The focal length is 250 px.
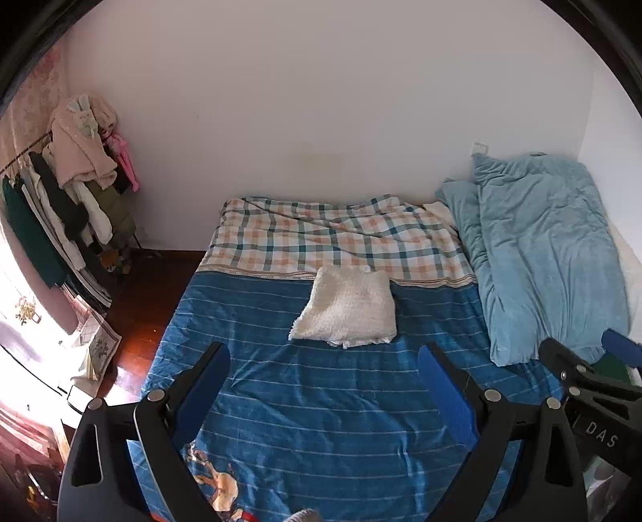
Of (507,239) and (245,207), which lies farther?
(245,207)

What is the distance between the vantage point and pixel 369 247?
3.314 ft

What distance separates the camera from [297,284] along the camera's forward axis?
90.1 cm

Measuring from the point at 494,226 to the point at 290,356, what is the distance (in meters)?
0.98

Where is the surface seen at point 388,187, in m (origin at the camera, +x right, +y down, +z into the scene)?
(0.322, -0.438, 1.178)

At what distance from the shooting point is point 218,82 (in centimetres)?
81.3

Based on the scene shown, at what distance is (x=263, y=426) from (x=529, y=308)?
0.94m

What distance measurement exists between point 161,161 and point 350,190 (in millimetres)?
1113

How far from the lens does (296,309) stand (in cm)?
82.8

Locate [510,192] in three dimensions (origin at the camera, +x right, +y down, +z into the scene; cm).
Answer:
(90.4, -39.2, 90.0)

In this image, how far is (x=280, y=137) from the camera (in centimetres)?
103.3

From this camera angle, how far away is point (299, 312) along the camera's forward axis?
0.82 metres

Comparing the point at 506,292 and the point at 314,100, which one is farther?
the point at 314,100

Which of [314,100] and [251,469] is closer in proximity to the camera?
[251,469]

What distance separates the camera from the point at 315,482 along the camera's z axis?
18.31 inches

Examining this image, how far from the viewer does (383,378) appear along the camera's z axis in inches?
26.69

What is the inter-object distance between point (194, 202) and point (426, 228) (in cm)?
129.3

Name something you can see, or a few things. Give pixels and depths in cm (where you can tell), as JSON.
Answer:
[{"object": "clothes rack", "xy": [60, 201]}, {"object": "folded white fluffy garment", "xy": [347, 307], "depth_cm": 76.1}, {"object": "blue striped bedspread", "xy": [321, 402], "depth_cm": 62.3}]
